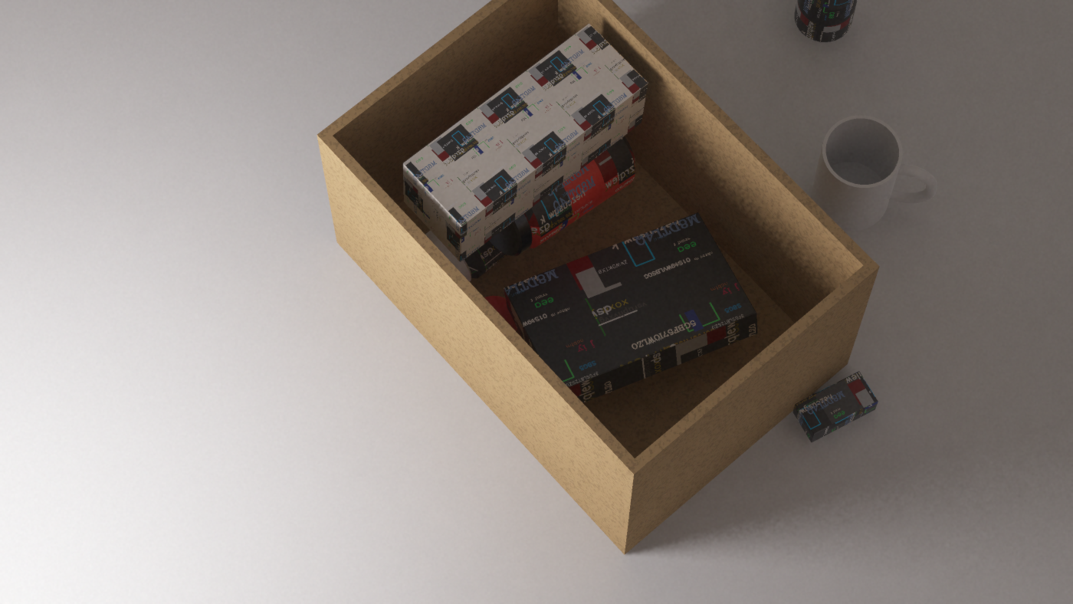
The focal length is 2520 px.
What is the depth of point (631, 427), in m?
2.160
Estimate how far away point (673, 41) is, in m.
2.302
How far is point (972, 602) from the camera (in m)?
2.106
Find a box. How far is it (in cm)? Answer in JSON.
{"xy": [524, 142], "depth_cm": 203.3}
